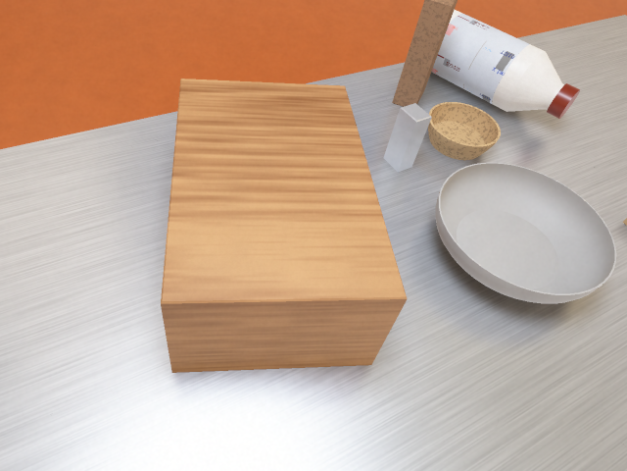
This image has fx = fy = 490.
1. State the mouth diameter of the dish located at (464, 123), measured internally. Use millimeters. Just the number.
61
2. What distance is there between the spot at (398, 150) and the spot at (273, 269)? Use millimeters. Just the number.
210
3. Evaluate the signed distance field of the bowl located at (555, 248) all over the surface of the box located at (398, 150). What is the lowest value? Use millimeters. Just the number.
42
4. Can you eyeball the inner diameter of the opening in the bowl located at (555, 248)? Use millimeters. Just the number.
123
